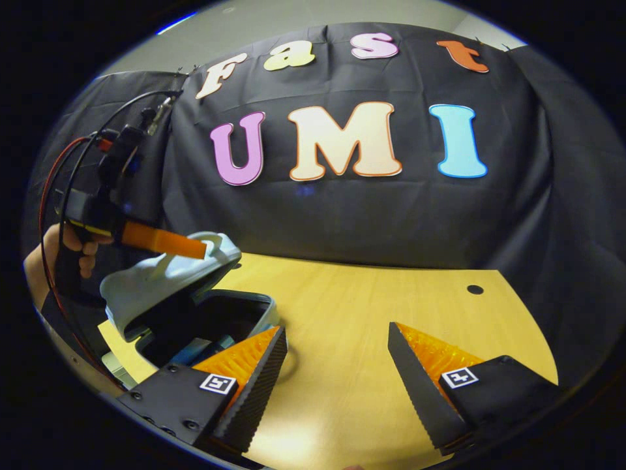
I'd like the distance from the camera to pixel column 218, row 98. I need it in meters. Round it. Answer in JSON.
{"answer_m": 0.71}
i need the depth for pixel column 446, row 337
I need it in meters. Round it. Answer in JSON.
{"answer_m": 0.33}
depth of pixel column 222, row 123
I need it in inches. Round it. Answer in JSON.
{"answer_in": 28}
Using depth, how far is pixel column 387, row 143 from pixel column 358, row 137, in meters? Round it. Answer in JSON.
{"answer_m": 0.10}
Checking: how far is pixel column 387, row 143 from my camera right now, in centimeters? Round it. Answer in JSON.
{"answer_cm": 58}
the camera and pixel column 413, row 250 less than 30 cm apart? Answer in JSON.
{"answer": false}
